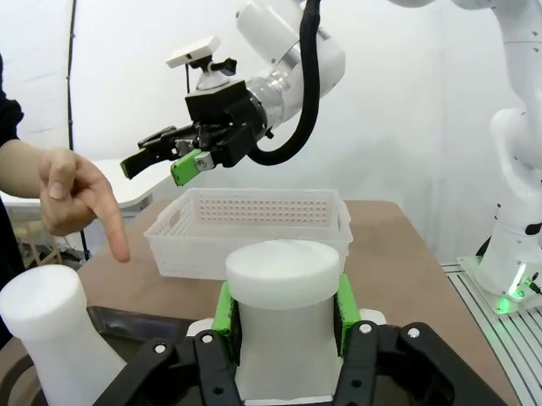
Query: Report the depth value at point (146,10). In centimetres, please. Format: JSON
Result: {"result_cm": 124.5}
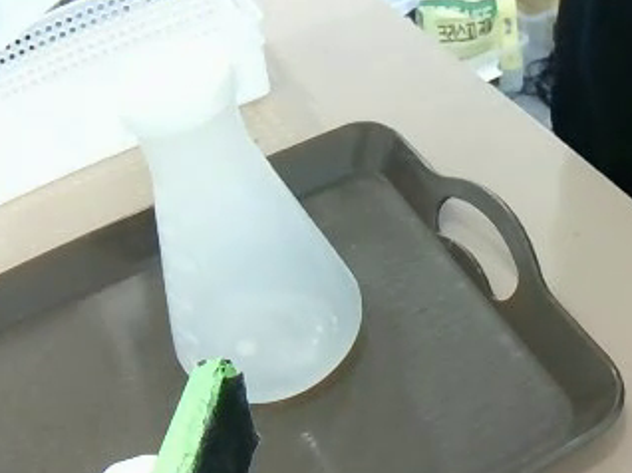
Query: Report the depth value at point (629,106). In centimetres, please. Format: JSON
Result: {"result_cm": 45.0}
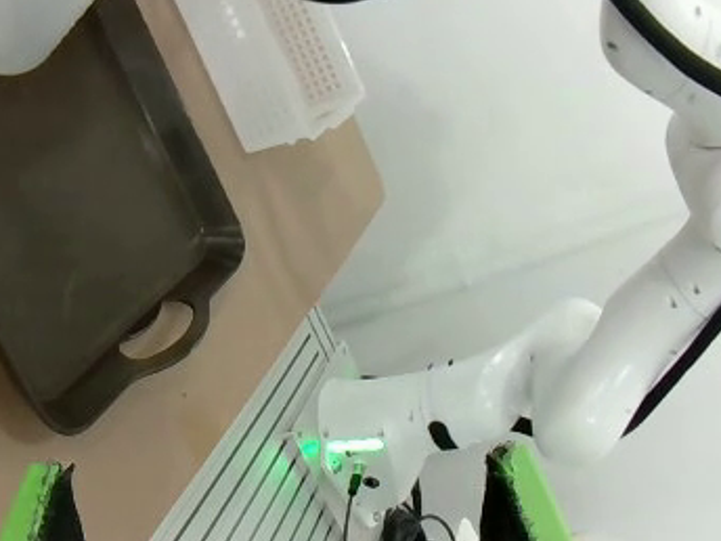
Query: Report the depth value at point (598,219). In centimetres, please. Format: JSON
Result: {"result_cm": 170.5}
